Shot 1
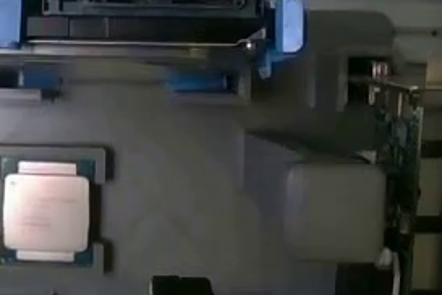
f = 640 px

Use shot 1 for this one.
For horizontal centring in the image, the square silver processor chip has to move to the right.
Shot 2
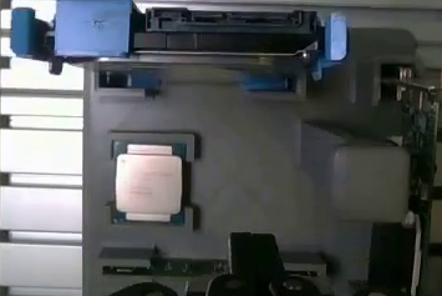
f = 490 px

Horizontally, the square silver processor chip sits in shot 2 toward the left.
